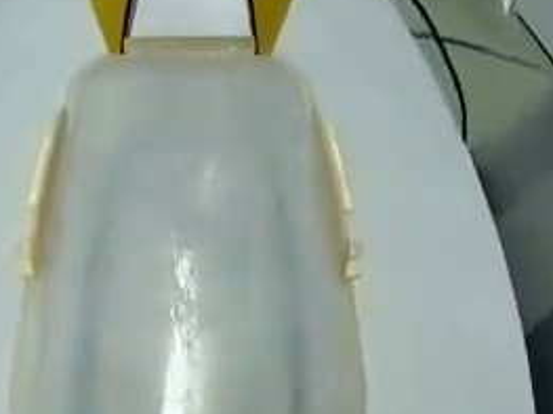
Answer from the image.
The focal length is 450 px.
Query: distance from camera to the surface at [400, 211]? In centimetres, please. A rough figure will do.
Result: 27 cm
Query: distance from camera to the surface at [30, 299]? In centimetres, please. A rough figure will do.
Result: 17 cm
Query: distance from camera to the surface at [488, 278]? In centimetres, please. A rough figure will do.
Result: 25 cm
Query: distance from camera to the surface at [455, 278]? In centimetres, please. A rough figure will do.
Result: 25 cm
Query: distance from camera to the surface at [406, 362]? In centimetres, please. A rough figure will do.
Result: 21 cm
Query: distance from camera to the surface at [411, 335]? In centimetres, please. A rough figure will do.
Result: 22 cm
